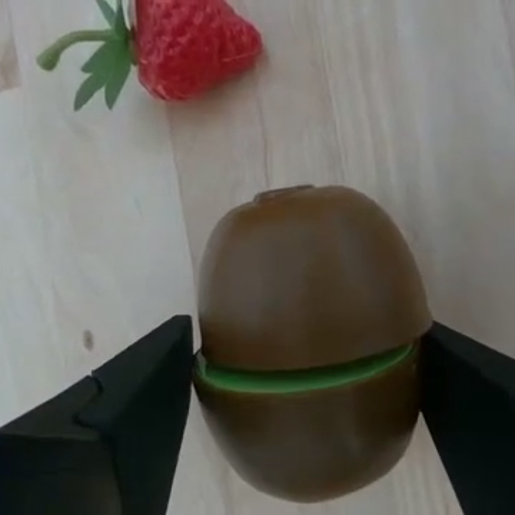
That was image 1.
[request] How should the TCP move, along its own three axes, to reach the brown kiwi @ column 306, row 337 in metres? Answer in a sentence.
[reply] Seen from the gripper's frame, the fingertips reach the brown kiwi @ column 306, row 337 by moving 0.003 m left, 0.014 m up and 0.023 m back.
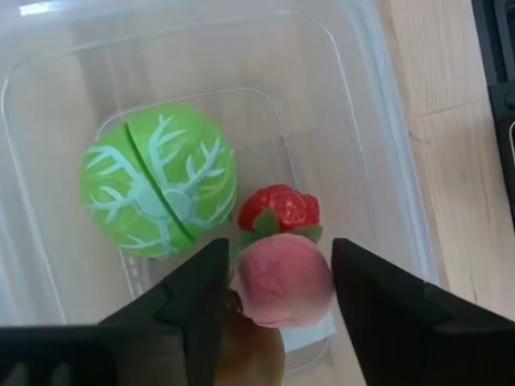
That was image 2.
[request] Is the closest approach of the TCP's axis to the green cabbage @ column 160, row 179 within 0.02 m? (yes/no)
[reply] No.
